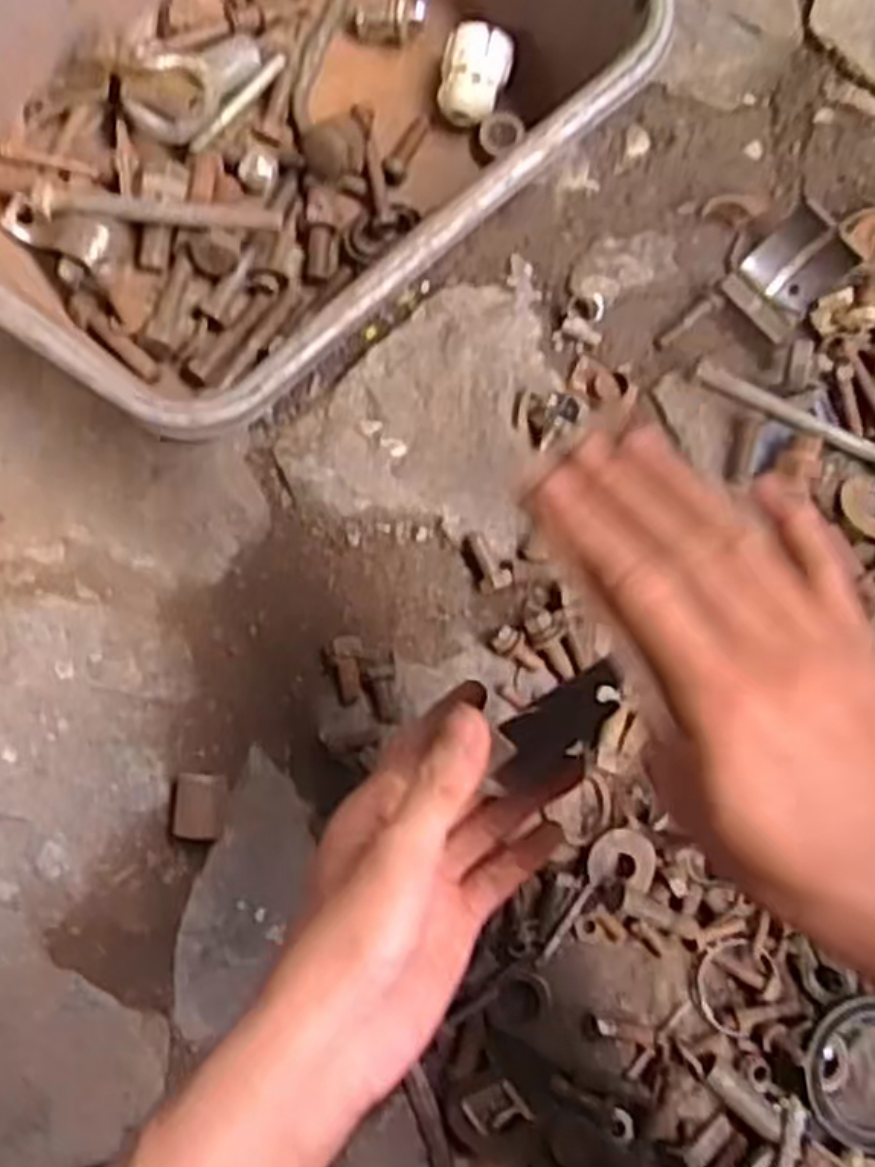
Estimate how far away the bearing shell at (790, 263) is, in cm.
60.8
